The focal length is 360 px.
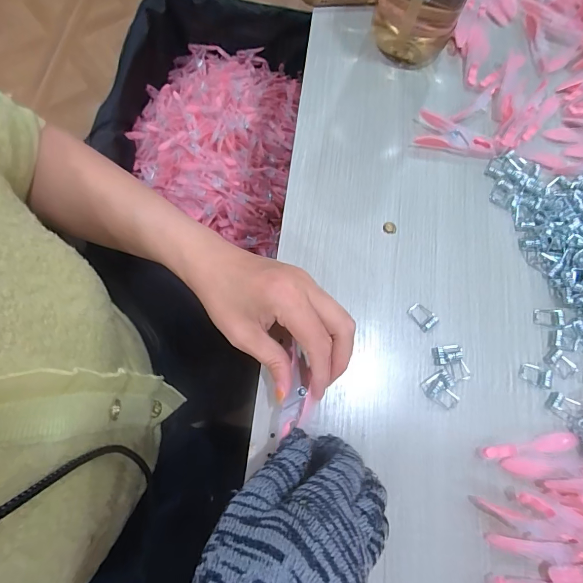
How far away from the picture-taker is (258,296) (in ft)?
0.769

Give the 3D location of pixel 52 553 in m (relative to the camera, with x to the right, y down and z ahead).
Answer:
(-0.123, 0.135, 0.188)

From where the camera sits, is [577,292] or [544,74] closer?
[577,292]

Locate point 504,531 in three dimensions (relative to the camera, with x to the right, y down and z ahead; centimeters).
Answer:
(14.8, 16.7, 25.3)

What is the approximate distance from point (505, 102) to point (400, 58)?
0.115 m

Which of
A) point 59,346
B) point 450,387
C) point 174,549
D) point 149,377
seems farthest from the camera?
point 174,549

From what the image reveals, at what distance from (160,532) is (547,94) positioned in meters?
0.586

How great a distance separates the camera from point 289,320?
0.763 feet

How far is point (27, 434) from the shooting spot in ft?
0.608

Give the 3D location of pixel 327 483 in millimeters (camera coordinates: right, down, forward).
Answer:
(20, 106, 201)

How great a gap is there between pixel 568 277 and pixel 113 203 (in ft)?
1.239

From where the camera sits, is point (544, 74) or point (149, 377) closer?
point (149, 377)

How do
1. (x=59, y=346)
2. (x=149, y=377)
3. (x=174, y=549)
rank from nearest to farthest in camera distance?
(x=59, y=346), (x=149, y=377), (x=174, y=549)

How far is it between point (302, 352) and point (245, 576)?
5.75 inches

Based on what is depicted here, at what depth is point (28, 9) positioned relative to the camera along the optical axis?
1.293 metres

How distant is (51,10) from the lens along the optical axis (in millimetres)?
1278

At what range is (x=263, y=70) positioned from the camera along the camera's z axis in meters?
0.931

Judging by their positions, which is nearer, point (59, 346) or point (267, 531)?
point (267, 531)

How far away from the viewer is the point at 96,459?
22.8 centimetres

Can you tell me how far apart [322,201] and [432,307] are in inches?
5.25

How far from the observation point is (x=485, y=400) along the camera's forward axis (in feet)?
0.933

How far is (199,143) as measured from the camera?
73.2 cm

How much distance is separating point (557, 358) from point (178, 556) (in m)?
0.389
